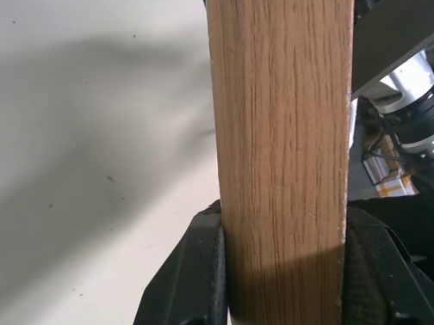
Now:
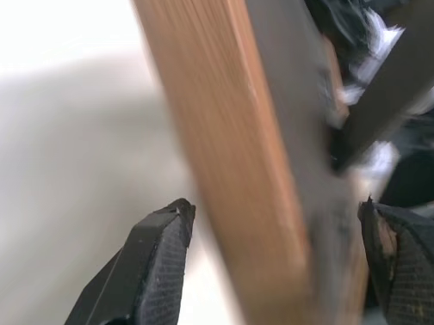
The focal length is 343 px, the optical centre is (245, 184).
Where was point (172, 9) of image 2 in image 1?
moved
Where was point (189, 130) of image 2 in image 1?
moved
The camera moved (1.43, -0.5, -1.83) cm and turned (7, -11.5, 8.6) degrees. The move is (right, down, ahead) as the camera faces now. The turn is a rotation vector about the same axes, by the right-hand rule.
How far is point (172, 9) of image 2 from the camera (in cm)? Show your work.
Same point in image 1: it moved, so can't triangulate
Depth: about 7.3 cm
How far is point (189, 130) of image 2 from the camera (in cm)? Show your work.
Same point in image 1: it moved, so can't triangulate
Depth: about 7.6 cm
